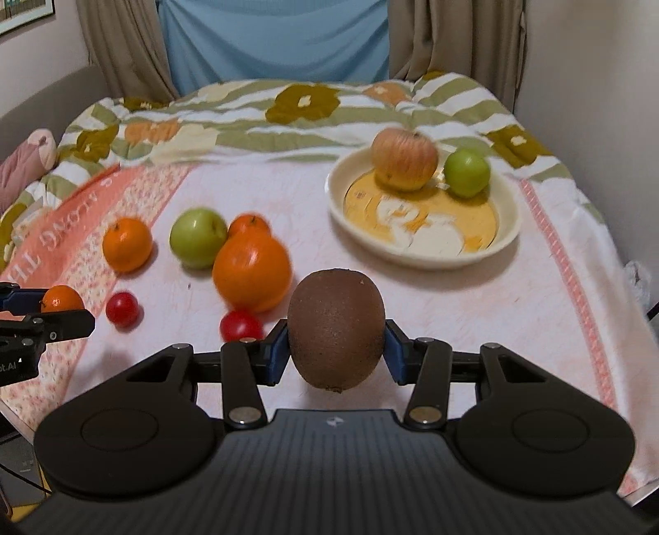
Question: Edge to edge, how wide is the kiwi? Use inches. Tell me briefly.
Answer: The real width of the kiwi is roughly 1.6 inches.

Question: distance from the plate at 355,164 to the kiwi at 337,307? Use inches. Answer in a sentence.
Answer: The distance of the plate at 355,164 from the kiwi at 337,307 is about 9.7 inches.

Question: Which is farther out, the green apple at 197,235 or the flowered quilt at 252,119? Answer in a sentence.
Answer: Of the pair the green apple at 197,235 and the flowered quilt at 252,119, the one farther out is the flowered quilt.

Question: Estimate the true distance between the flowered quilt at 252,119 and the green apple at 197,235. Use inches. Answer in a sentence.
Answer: The straight-line distance between the flowered quilt at 252,119 and the green apple at 197,235 is 31.9 inches.

